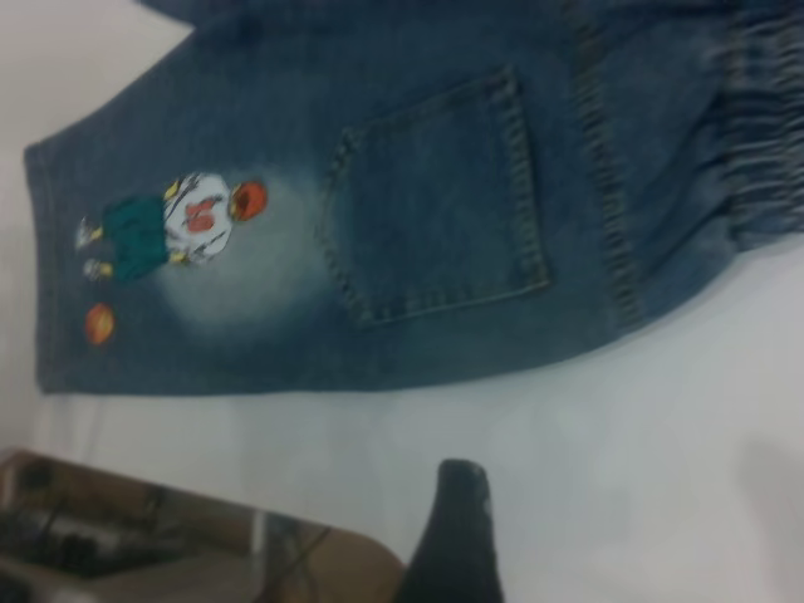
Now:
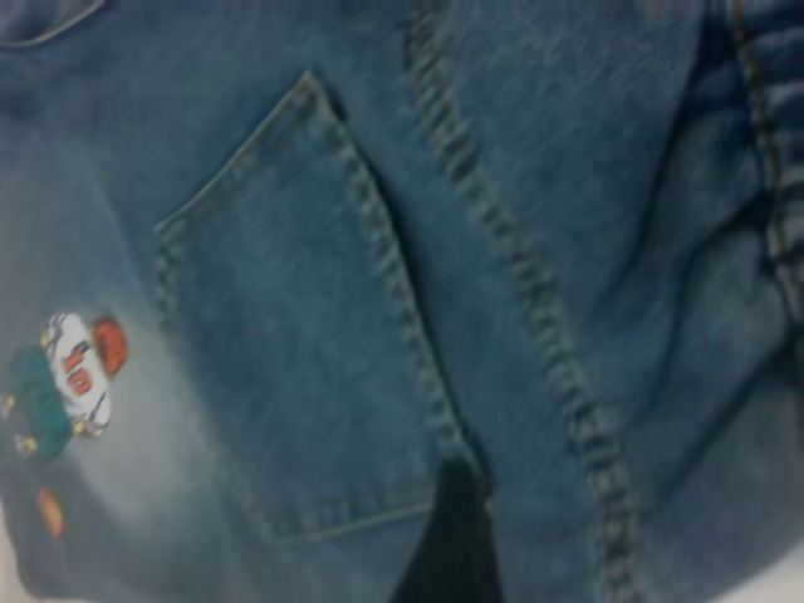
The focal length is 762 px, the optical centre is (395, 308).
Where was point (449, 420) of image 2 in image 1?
[536, 248]
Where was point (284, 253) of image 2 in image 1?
[447, 155]
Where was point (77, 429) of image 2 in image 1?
[175, 257]
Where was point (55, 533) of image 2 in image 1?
[98, 341]
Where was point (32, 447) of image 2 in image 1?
[104, 271]
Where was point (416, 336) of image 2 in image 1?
[527, 205]
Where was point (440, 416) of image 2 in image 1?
[529, 246]
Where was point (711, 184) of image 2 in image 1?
[707, 148]
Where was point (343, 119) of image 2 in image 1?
[520, 94]
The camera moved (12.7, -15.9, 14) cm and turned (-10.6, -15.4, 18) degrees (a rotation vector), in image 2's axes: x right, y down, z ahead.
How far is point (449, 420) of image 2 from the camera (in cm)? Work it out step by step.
Same point in image 1: (536, 248)
Lens distortion: small
Corrected for the turn = (536, 248) rotated by (10.6, 15.4, -18) degrees = (718, 10)
Parallax in y = 10 - 420 = -410 px
Pixels from centre = 10 - 308 = -298 px
Depth = (focal length * move down - pixels from centre * move ahead) / parallax = (762 * (-15.9) - (-298) * 14) / (-410) = (-12115.8 - (-4172)) / (-410) = -7943.8 / (-410) = 19.4 cm
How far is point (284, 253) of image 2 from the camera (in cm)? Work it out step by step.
Same point in image 1: (447, 155)
Lens distortion: small
Corrected for the turn = (447, 155) rotated by (10.6, 15.4, -18) degrees = (588, -53)
Parallax in y = -53 - 253 = -306 px
Pixels from centre = -53 - 308 = -361 px
Depth = (focal length * move down - pixels from centre * move ahead) / parallax = (762 * (-15.9) - (-361) * 14) / (-306) = (-12115.8 - (-5054)) / (-306) = -7061.8 / (-306) = 23.1 cm
